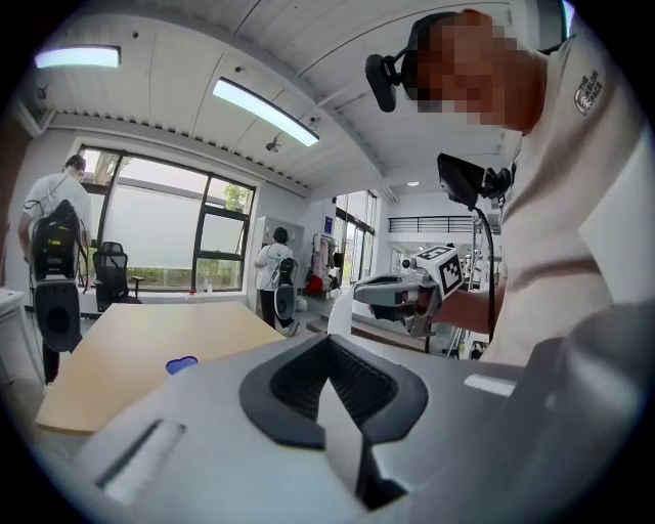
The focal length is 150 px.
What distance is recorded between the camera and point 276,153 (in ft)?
7.628

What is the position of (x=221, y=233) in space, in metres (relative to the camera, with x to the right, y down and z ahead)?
(-2.084, -0.510, 2.674)

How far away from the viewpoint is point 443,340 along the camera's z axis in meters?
1.956

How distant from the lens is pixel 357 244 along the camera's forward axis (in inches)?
212.01

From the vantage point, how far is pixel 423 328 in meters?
0.235

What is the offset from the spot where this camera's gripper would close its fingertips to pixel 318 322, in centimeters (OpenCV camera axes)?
(-17.2, 113.5, 266.0)

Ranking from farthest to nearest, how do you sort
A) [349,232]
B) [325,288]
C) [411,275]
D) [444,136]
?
[349,232] → [325,288] → [444,136] → [411,275]

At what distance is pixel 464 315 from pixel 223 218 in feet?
11.459

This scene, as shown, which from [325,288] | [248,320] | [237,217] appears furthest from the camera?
[325,288]

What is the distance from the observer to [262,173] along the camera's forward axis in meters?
2.743

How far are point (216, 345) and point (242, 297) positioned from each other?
8.423 ft

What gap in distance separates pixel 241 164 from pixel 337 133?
1.830 metres

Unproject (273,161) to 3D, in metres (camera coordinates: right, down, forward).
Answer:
(-1.028, -1.889, 2.576)

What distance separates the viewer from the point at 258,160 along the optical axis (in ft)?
8.273

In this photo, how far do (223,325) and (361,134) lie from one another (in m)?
2.577

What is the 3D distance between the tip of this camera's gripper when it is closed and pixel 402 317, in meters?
0.196

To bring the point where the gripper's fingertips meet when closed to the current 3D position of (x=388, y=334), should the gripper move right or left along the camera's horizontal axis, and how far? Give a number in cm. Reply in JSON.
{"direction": "right", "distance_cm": 92.7}

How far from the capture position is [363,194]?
5.527m

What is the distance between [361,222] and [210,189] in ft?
14.817

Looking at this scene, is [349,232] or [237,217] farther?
[349,232]

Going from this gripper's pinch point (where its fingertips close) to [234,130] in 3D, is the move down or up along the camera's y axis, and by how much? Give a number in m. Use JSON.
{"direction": "up", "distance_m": 1.959}

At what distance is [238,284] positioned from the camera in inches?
118.61

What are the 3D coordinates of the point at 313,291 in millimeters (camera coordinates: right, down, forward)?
(-347, 789, 3802)

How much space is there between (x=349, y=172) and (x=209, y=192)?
9.069ft

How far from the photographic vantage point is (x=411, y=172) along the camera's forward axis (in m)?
2.177

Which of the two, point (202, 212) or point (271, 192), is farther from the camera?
point (271, 192)
